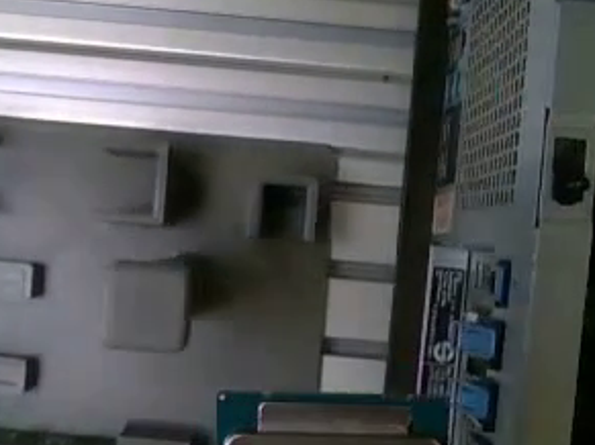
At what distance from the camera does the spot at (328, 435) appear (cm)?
Somewhere near 15.6 cm.
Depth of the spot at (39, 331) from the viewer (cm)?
The camera is 40.0 cm from the spot at (39, 331).
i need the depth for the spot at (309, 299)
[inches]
About 16.0 in from the camera.
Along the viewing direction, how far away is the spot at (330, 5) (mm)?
414 mm or so.
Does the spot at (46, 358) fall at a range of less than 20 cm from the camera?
no
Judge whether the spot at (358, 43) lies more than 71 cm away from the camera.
no
